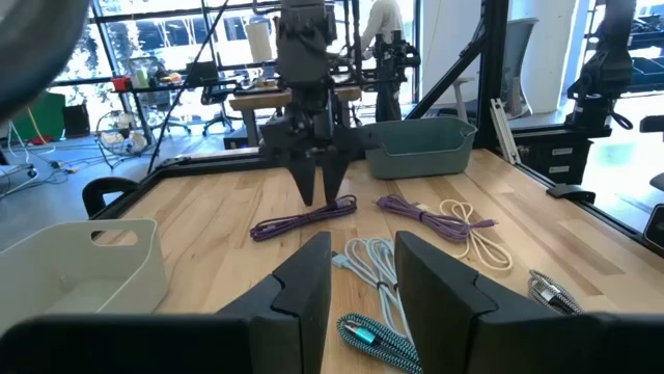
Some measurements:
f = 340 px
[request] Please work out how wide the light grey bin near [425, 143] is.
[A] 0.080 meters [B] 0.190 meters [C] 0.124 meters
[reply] [B] 0.190 meters
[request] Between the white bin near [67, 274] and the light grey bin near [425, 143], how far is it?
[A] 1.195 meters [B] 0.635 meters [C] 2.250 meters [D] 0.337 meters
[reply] [B] 0.635 meters
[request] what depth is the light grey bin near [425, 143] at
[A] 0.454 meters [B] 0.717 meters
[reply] [B] 0.717 meters
